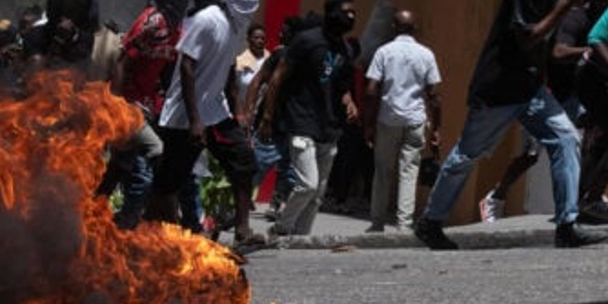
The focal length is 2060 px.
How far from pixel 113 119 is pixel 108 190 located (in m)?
3.01

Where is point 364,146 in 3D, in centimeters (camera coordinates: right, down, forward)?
(57, -5, 1940)

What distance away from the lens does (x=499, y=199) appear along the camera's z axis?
1348 centimetres

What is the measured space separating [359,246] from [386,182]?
1285mm

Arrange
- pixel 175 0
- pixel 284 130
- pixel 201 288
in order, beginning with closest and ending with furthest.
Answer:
pixel 201 288 < pixel 175 0 < pixel 284 130

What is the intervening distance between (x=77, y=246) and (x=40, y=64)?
336 cm

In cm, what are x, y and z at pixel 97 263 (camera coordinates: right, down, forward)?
(-67, 36, 679)

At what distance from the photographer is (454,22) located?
67.0 feet

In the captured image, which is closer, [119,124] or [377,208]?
[119,124]

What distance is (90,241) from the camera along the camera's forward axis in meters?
6.84

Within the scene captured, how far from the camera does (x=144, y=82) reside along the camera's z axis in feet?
36.0

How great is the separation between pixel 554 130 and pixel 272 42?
1156 centimetres

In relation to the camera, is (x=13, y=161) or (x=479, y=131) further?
(x=479, y=131)

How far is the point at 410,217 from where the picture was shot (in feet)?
46.8

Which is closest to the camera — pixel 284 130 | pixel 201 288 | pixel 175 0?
pixel 201 288

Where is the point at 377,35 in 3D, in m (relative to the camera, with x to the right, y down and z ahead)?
(0.69, -1.10, 19.44)

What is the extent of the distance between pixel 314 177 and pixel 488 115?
2.37 m

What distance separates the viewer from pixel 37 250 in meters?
6.69

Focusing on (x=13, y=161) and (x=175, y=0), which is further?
(x=175, y=0)

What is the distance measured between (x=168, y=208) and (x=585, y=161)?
3.43 m

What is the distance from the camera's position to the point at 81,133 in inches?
302

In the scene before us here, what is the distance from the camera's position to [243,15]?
1069 centimetres

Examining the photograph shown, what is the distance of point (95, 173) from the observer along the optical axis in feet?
24.1
